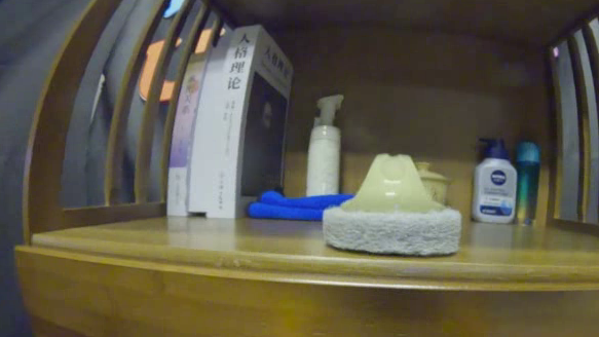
> How far off is the pale handle at 392,188 from whoever took this picture?
A) 15.7cm
B) 28.5cm
A) 15.7cm
> which one is more distant the lotion bottle at 493,181 or the drawer at 377,334
A) the lotion bottle
B) the drawer
A) the lotion bottle
> The blue cloth at 296,204 is how far from the camera?
A) 66.1cm
B) 124.6cm
C) 35.1cm
D) 234.7cm
C) 35.1cm
> Is the point at 422,89 set back farther from the camera than the point at 359,249?
A) Yes
B) No
A) Yes
> What distance is the point at 377,142 from the camera at?
A) 92.5cm
B) 47.7cm
C) 179.3cm
D) 347.7cm
B) 47.7cm
> Depth check: is the point at 418,182 in front of the spray bottle at 324,150 from the camera's point of view?
A) No
B) Yes
B) Yes
> What's the distance from my viewpoint to the point at 208,87?
A) 17.6cm
B) 83.0cm
C) 38.2cm
C) 38.2cm
> How much distance separates the camera from the point at 217,136?
A) 36.7cm
B) 17.9cm
C) 75.3cm
A) 36.7cm
